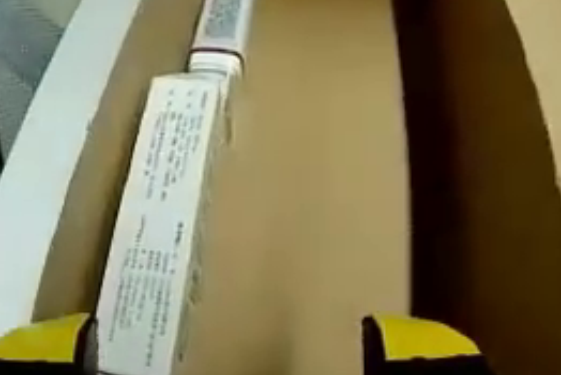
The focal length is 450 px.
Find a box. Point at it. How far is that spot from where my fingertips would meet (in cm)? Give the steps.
Where the fingertips would meet: pixel (266, 307), depth: about 12.8 cm
Box: pixel (148, 292), depth: about 13.5 cm
Ahead = object depth - fingertip depth = 13.5 - 12.8 = 0.7 cm
Right of the fingertips: about -3.7 cm
Down from the fingertips: about -0.2 cm
Straight-line distance = sqrt(ahead^2 + right^2 + down^2) = sqrt(0.7^2 + (-3.7)^2 + (-0.2)^2) = 3.8 cm
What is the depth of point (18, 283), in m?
0.202
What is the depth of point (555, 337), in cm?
9.6
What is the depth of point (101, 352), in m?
0.124
